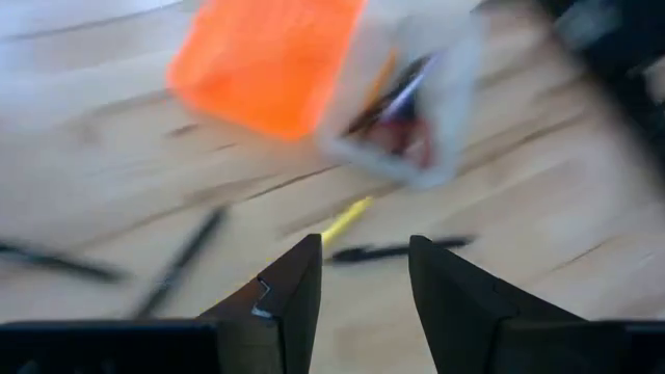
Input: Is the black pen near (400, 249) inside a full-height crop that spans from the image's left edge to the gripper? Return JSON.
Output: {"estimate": "no"}
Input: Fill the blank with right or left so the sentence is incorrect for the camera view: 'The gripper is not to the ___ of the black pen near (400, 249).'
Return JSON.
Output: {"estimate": "left"}
